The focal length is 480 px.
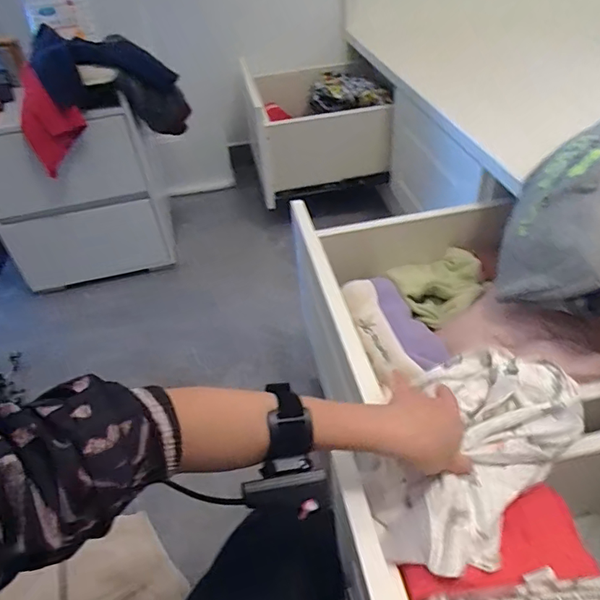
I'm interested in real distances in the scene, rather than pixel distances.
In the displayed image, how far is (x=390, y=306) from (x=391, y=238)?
0.198m

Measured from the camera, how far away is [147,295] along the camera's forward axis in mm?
1242

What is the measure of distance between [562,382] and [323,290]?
1.699ft

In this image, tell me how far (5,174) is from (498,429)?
1139 millimetres

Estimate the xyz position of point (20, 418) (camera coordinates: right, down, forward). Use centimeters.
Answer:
(-15.3, 6.5, 26.1)

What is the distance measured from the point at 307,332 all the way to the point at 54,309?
716mm

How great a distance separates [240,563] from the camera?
1.948 ft

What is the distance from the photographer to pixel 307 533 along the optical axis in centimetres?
61.0

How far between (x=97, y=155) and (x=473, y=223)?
2.749 feet

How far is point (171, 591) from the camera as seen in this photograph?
0.717m

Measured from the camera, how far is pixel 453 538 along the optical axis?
1.428ft

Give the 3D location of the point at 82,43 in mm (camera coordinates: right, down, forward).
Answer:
(-443, -522, 971)

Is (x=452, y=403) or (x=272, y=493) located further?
(x=452, y=403)

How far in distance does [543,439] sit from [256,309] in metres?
0.791

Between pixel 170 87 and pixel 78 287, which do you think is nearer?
pixel 170 87

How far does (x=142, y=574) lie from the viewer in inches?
29.04

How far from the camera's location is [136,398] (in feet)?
1.123

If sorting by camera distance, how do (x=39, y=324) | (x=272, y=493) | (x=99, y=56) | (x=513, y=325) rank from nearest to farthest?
1. (x=272, y=493)
2. (x=513, y=325)
3. (x=99, y=56)
4. (x=39, y=324)

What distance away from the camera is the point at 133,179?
116.8 cm

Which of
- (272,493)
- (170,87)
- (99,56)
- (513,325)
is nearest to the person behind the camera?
(272,493)

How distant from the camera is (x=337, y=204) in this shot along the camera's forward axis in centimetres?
151.2

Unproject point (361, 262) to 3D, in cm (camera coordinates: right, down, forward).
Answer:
(12.2, -7.5, 95.4)
